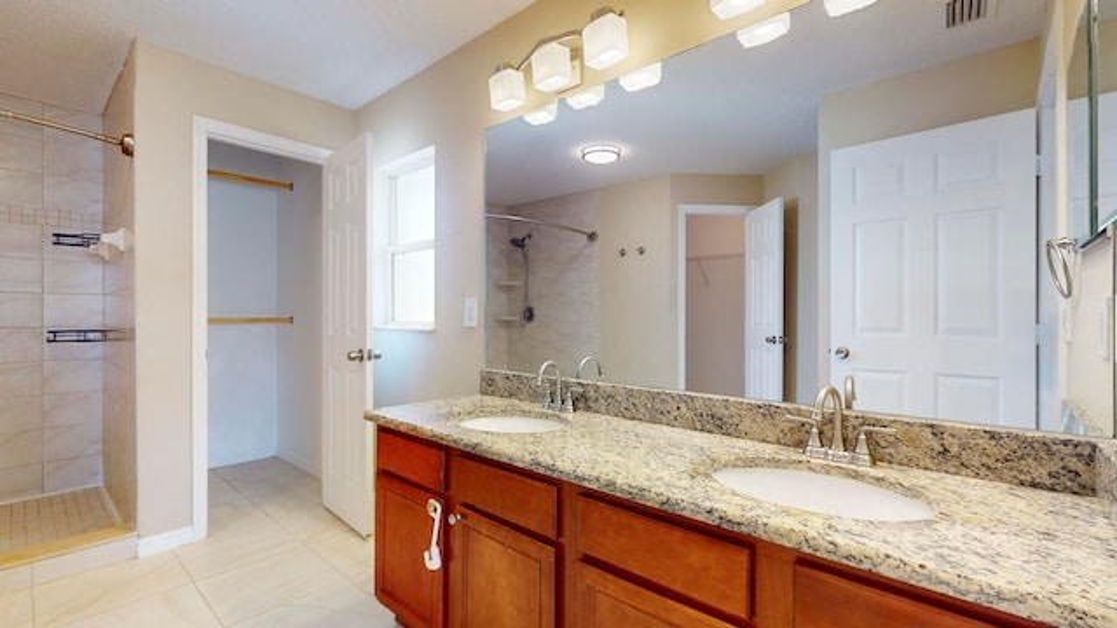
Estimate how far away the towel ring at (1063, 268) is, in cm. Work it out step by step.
Endpoints: (1062, 237), (1062, 298)
Physical span ≈ 12.4 cm
Span in the image = 298 − 237 = 61 px
Focal length ≈ 500 px
Depth = focal length × physical span / span in the image = 500 × 12.4 / 61 = 101.6 cm
